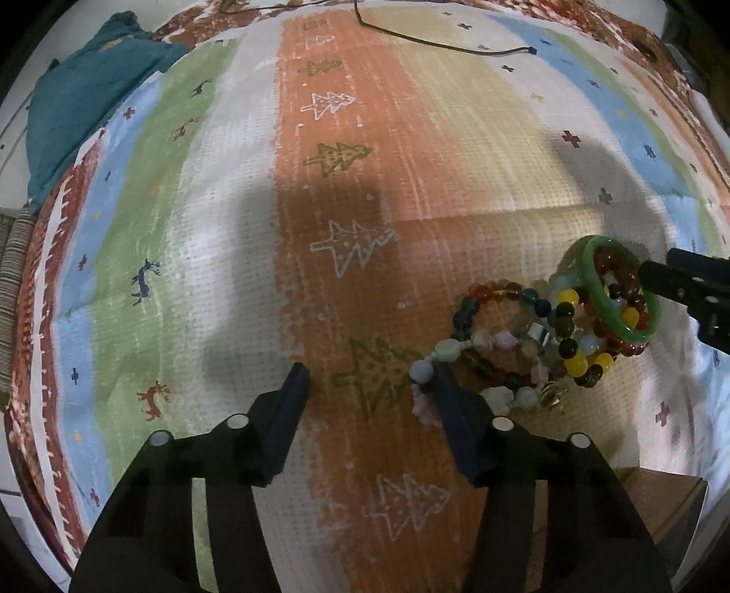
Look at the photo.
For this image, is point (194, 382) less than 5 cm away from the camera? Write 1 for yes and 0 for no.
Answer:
0
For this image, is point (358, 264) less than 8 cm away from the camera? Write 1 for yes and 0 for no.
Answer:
0
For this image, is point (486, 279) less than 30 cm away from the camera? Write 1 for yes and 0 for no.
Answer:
1
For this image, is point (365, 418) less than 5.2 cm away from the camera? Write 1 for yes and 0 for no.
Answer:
0
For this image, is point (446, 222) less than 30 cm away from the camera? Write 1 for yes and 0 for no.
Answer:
1
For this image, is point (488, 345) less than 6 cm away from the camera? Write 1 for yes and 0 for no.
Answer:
0
